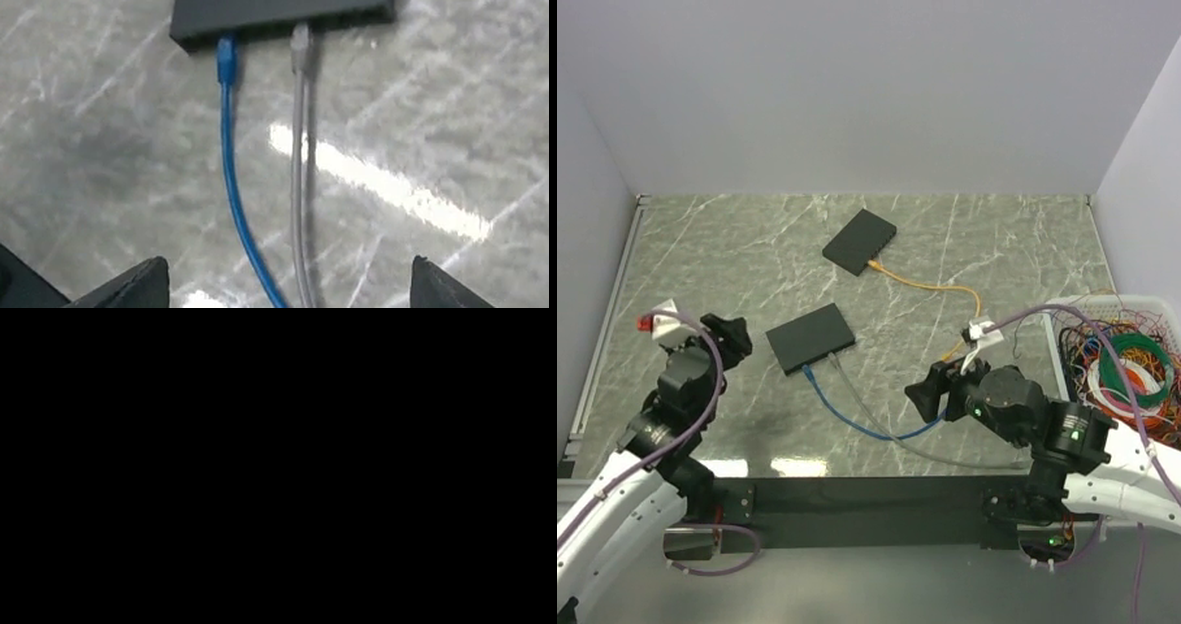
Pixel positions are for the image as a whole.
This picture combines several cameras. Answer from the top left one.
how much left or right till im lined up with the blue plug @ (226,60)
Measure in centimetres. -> From here, 5.2 centimetres left.
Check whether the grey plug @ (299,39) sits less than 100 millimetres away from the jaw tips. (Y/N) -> N
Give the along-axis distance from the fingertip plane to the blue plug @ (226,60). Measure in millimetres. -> 246 millimetres more.
